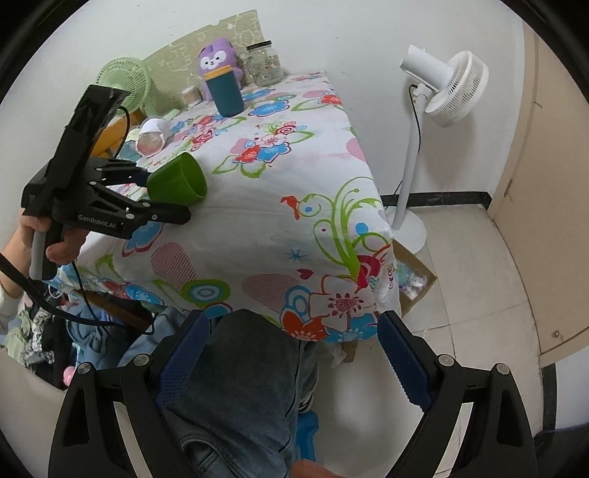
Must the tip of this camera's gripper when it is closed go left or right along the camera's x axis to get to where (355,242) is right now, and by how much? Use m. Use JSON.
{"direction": "right", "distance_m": 0.043}

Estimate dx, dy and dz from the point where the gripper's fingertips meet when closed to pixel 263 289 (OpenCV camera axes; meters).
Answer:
(-0.028, -0.002, 0.076)

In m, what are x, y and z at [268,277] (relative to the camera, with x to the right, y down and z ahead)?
(-0.020, 0.022, 0.190)

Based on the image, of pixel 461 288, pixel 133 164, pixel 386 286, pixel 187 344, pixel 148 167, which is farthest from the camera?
pixel 461 288

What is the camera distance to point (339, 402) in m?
0.636

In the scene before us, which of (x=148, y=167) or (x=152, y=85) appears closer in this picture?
(x=148, y=167)

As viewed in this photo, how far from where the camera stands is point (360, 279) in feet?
0.552

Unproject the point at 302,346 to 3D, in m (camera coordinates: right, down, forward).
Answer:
(0.017, 0.163, 0.366)

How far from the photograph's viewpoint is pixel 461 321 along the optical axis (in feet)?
2.229

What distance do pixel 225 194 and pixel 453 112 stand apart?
2.002 feet

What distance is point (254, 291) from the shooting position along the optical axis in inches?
8.32

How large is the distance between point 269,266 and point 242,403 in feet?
0.611

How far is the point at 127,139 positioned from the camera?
1.213ft

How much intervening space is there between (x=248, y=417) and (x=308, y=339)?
13.1 centimetres

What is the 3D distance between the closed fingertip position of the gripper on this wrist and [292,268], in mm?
52

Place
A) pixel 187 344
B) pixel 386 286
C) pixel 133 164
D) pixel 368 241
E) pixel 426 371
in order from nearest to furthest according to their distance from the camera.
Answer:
pixel 426 371
pixel 187 344
pixel 368 241
pixel 386 286
pixel 133 164

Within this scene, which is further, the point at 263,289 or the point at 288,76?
the point at 288,76

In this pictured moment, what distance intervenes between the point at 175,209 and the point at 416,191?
111.5 centimetres

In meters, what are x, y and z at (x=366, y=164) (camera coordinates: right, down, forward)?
(0.069, -0.083, 0.196)

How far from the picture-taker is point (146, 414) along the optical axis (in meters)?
0.041

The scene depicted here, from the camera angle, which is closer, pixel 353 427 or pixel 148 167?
pixel 148 167

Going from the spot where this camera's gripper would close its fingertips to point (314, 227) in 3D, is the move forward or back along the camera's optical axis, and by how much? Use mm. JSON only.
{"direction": "forward", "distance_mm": 33}

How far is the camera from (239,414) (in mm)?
217

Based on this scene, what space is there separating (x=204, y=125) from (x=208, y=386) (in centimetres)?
47.6

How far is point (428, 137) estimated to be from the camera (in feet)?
2.442

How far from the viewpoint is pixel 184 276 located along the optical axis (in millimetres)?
190

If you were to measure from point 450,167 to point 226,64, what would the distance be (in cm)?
103.3
